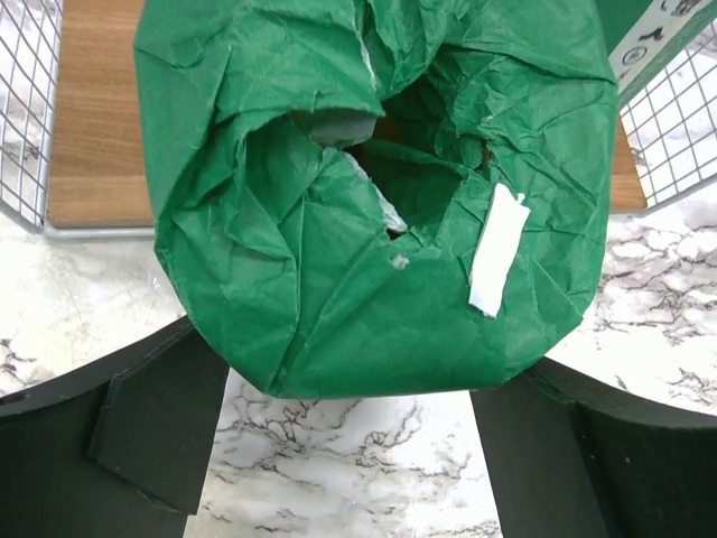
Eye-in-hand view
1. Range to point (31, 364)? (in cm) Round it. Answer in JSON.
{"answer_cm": 17}
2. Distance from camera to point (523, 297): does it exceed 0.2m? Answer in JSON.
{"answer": false}
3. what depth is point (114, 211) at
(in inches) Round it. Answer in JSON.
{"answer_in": 7}
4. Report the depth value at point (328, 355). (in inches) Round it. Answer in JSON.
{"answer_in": 3}
